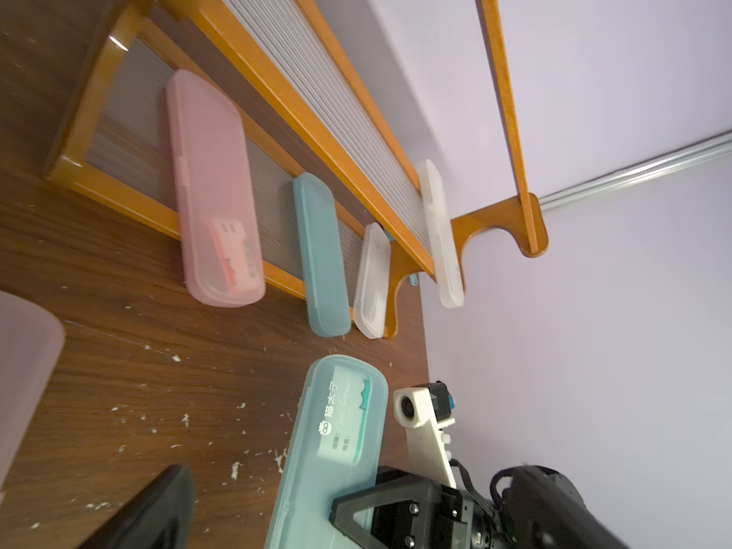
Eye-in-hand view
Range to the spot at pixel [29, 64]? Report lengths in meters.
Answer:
It's 0.235 meters away.
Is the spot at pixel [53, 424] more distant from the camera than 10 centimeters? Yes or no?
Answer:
yes
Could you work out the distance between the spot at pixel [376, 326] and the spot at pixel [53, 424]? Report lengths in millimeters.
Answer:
It's about 391 millimeters.
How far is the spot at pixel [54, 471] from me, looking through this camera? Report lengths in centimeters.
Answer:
The camera is 18.0 centimeters from the spot at pixel [54, 471].
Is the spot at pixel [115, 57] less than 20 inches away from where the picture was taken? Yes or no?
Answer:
yes
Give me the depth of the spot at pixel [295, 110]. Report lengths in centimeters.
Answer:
Its depth is about 22.9 centimeters.
